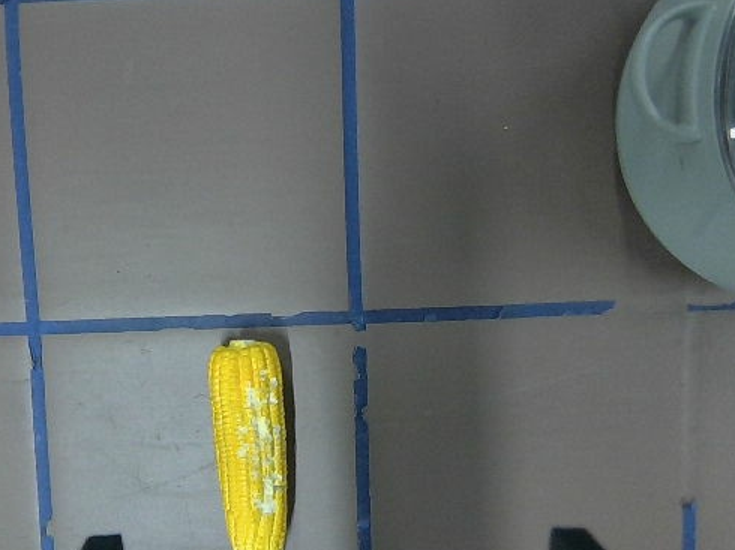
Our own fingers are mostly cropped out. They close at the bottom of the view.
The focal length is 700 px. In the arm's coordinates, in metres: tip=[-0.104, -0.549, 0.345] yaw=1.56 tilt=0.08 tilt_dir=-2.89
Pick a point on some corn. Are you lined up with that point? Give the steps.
Corn: at (245, 367)
Where the gripper would land: (308, 358)
Gap right in the picture ≈ -0.044 m
Gap up in the picture ≈ 0.000 m
Picture right, in the arm's axes = (cos(yaw), sin(yaw)) = (cos(1.56), sin(1.56)) = (0.011, 1.000)
Picture up, in the arm's axes = (-sin(yaw), cos(yaw)) = (-1.000, 0.011)
Move = gap right · picture right + gap up · picture up = -0.044 · (0.011, 1.000) + 0.000 · (-1.000, 0.011) = (0.000, -0.044) m
Target = tip + move = (-0.104, -0.549) + (0.000, -0.044) = (-0.104, -0.593) m
Length of the move = √(0.000² + (-0.044)²) = 0.044 m
Lined up (within 0.02 m)? 0.044 ≥ 0.02, so no
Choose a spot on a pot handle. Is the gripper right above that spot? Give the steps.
Pot handle: at (698, 12)
Where the gripper would land: (308, 358)
Gap right in the picture ≈ 0.212 m
Gap up in the picture ≈ 0.198 m
Picture right, in the arm's axes = (cos(yaw), sin(yaw)) = (cos(1.56), sin(1.56)) = (0.011, 1.000)
Picture up, in the arm's axes = (-sin(yaw), cos(yaw)) = (-1.000, 0.011)
Move = gap right · picture right + gap up · picture up = 0.212 · (0.011, 1.000) + 0.198 · (-1.000, 0.011) = (-0.196, 0.214) m
Target = tip + move = (-0.104, -0.549) + (-0.196, 0.214) = (-0.300, -0.335) m
Length of the move = √((-0.196)² + 0.214²) = 0.290 m
Lined up (within 0.02 m)? 0.290 ≥ 0.02, so no
